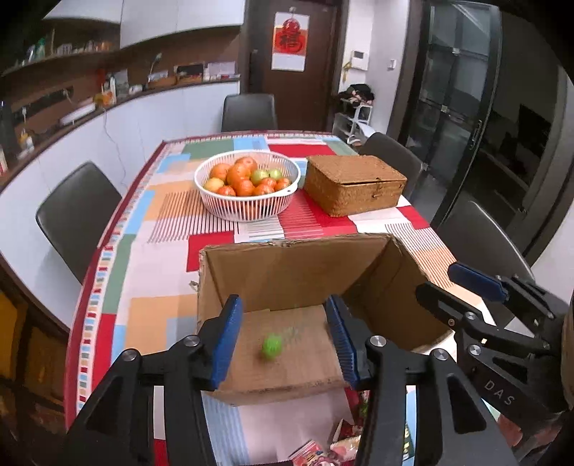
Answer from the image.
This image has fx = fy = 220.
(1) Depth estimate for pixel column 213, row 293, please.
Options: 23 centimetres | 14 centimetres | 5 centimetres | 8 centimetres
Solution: 23 centimetres
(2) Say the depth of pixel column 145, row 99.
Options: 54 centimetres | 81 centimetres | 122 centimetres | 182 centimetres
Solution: 122 centimetres
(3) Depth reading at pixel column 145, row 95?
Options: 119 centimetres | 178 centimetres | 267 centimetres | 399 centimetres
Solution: 119 centimetres
